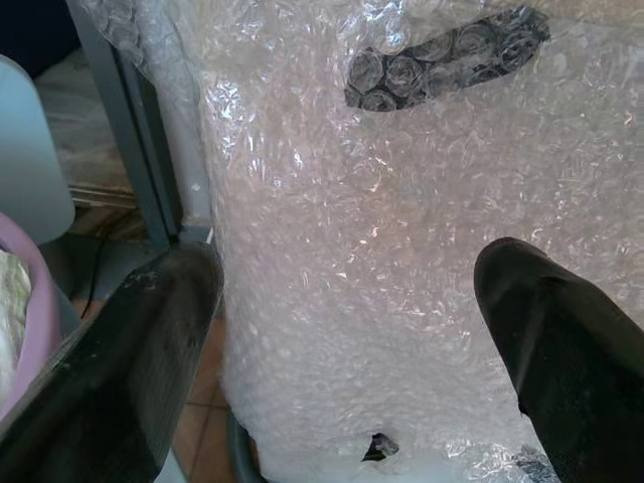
* **the spot at column 557, row 149 depth estimate (millimeters):** 143
* **distance camera to the spot at column 253, row 267 (millimeters):** 197
* **distance from camera to the spot at column 595, row 160 (millimeters):** 143
* **the spot at column 520, row 297 z distance from camera (millimeters):** 81
* **Distance (the spot at column 320, row 458, the spot at column 520, row 297) (millimeters):** 268
